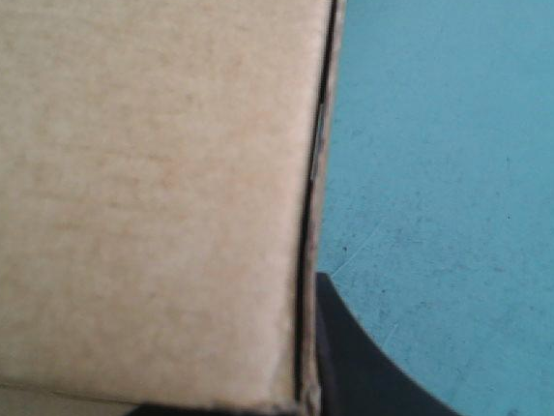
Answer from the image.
The estimated depth of the surface at (533,235) from the camera is 11.0 inches.
The surface at (355,391) appears at a camera distance of 2.8 inches.
The range from the camera to the surface at (519,257) is 10.9 inches.
The distance of the surface at (525,96) from the surface at (533,235) is about 3.7 inches.
In this image, the depth of the surface at (525,96) is roughly 12.2 inches.
The z-distance from the camera to the surface at (352,199) is 11.2 inches.
